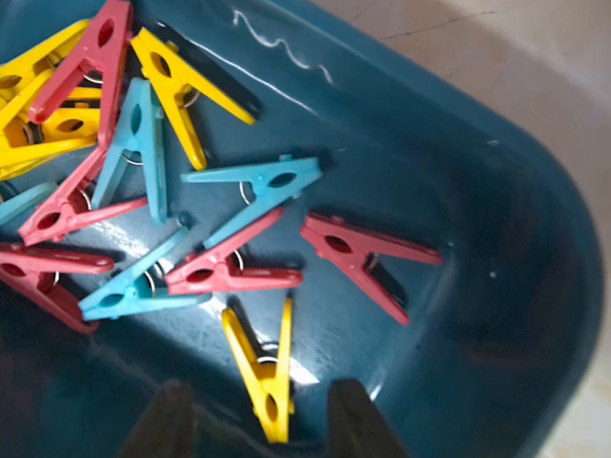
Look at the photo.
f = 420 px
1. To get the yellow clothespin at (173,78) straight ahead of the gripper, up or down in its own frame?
up
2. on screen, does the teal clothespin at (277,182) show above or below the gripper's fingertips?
Above
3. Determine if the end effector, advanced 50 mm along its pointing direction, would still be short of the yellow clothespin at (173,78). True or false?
True
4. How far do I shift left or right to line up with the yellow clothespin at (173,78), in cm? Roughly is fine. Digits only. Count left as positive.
+3
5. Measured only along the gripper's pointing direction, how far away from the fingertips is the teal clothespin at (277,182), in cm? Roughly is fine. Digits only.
9
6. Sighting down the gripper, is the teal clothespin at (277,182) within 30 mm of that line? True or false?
True
